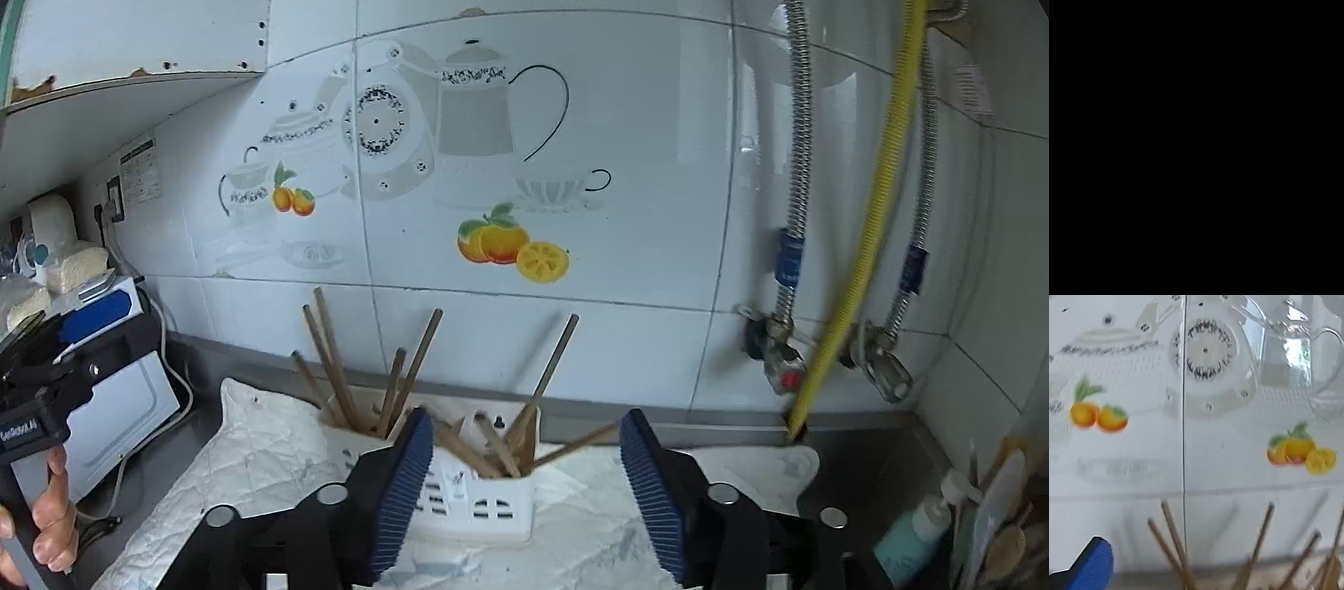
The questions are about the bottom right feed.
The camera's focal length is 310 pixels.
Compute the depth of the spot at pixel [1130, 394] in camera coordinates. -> 329 millimetres.
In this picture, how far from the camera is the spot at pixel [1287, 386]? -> 350 millimetres.
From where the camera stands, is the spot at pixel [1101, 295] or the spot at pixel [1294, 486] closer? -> The spot at pixel [1101, 295].
